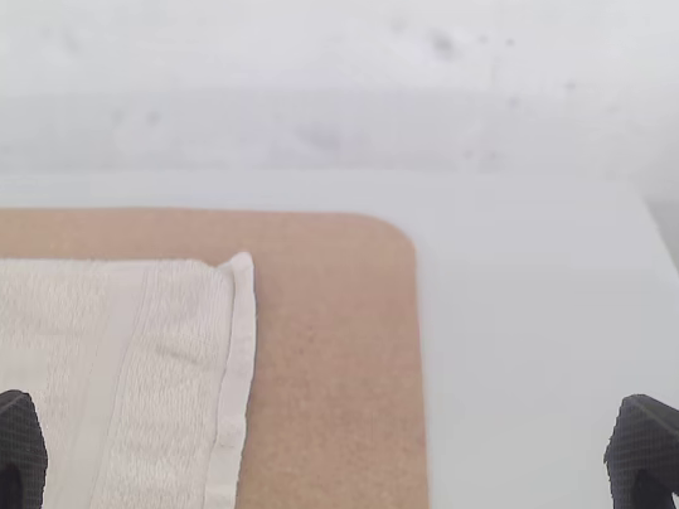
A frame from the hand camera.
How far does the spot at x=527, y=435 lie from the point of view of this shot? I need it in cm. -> 32.0
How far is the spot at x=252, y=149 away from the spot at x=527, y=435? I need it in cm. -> 56.0
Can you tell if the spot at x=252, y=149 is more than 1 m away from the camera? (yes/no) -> No.
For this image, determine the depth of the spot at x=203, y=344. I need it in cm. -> 35.8
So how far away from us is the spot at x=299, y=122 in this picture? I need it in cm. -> 77.3
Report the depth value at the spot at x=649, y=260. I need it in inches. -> 16.7
